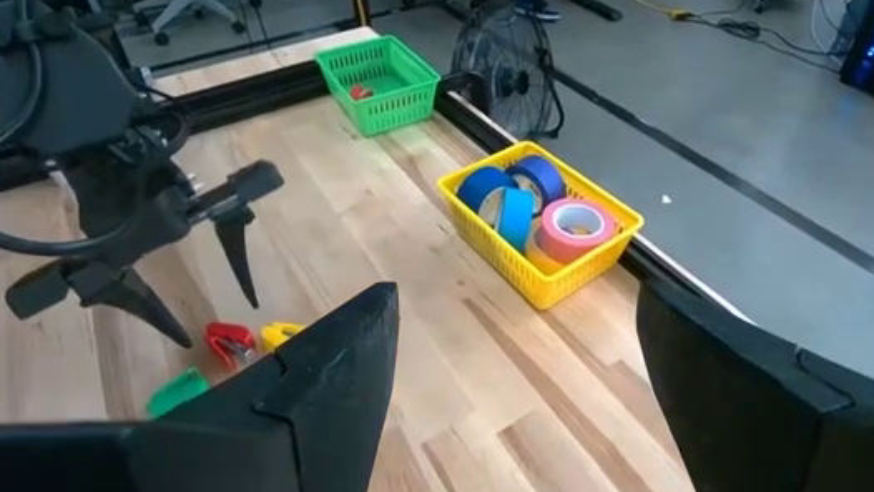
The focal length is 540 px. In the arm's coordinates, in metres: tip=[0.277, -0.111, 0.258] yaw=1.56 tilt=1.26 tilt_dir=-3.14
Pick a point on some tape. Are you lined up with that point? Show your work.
Tape: at (537, 175)
Going straight down, the gripper lands: below the image
Gap right in the image ~ 0.034 m
Gap up in the image ~ 0.330 m
Image right, in the arm's axes = (cos(yaw), sin(yaw)) = (cos(1.56), sin(1.56)) = (0.011, 1.000)
Image up, in the arm's axes = (-sin(yaw), cos(yaw)) = (-1.000, 0.011)
Move = gap right * image right + gap up * image up = 0.034 * (0.011, 1.000) + 0.330 * (-1.000, 0.011) = (-0.330, 0.038) m
New position = tip + move = (0.277, -0.111) + (-0.330, 0.038) = (-0.053, -0.073) m
Distance to move = sqrt((-0.330)**2 + 0.038**2) = 0.332 m
Lined up (within 0.02 m)? 0.332 >= 0.02, so no
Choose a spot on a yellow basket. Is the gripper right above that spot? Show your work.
Yellow basket: at (544, 290)
Going straight down, the gripper lands: below the image
Gap right in the image ~ 0.031 m
Gap up in the image ~ 0.214 m
Image right, in the arm's axes = (cos(yaw), sin(yaw)) = (cos(1.56), sin(1.56)) = (0.011, 1.000)
Image up, in the arm's axes = (-sin(yaw), cos(yaw)) = (-1.000, 0.011)
Move = gap right * image right + gap up * image up = 0.031 * (0.011, 1.000) + 0.214 * (-1.000, 0.011) = (-0.214, 0.033) m
New position = tip + move = (0.277, -0.111) + (-0.214, 0.033) = (0.063, -0.078) m
Distance to move = sqrt((-0.214)**2 + 0.033**2) = 0.217 m
Lined up (within 0.02 m)? 0.217 >= 0.02, so no
